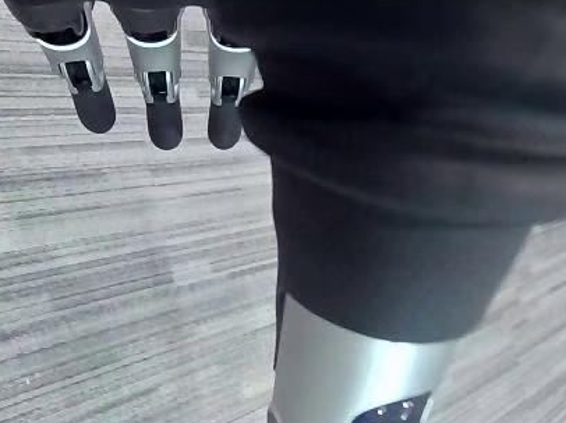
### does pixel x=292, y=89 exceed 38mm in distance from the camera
yes

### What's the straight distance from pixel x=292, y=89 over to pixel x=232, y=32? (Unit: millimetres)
14mm

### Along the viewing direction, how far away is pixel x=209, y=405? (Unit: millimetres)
645mm

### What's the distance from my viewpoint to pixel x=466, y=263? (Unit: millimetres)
68mm

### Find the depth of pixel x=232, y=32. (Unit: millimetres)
65mm

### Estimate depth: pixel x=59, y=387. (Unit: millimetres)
522mm

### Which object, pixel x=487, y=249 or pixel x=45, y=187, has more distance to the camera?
pixel x=45, y=187

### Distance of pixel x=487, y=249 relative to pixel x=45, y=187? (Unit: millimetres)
579mm

